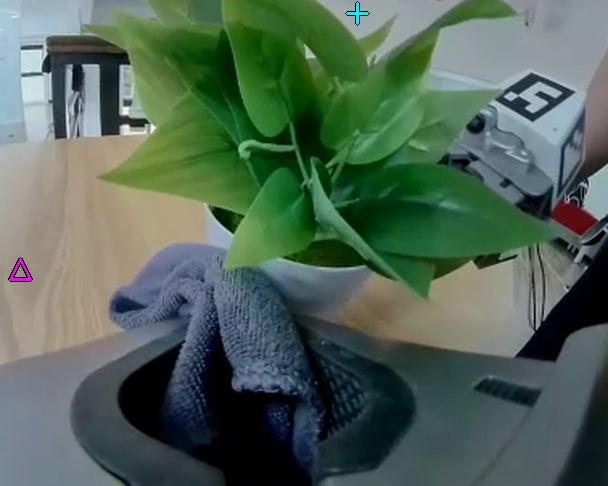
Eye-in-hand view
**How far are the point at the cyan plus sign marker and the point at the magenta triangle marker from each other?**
6253 mm

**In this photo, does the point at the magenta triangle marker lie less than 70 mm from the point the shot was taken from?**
no

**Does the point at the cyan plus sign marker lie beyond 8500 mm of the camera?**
no

